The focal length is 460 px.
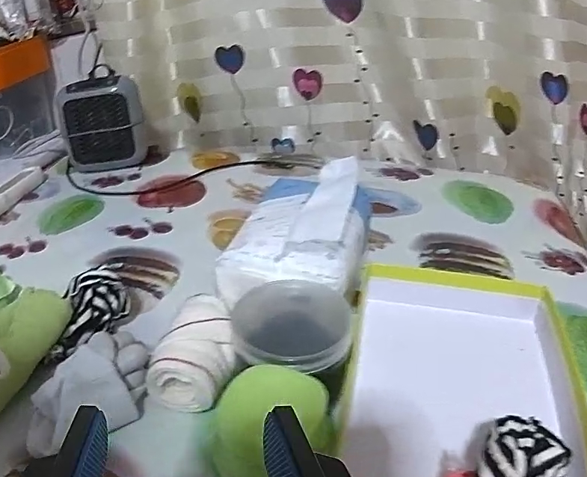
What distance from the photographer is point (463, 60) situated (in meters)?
0.63

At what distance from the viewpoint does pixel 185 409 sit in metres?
0.26

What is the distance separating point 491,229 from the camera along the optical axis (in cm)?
45.7

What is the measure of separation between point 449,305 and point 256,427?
0.21 m

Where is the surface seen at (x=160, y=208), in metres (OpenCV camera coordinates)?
(-0.148, -0.036, 0.503)

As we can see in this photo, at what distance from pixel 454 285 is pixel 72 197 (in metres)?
0.47

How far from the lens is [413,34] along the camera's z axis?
0.62 metres

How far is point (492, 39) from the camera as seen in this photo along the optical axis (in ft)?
1.97

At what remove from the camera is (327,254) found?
29.1 cm

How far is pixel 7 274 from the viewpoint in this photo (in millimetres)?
391

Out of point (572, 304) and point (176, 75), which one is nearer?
point (572, 304)

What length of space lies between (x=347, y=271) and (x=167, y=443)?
15.4cm

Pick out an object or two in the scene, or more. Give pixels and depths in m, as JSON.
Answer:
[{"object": "fruit-print tablecloth", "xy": [476, 198], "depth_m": 0.517}, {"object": "black-and-white striped sock ball", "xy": [520, 459], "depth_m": 0.187}]

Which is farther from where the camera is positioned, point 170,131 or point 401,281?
point 170,131

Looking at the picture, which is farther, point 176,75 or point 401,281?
point 176,75

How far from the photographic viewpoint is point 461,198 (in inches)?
20.38

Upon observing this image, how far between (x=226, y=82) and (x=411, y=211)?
0.36 metres

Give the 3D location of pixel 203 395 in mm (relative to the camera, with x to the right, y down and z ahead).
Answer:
(-50, 89, 248)
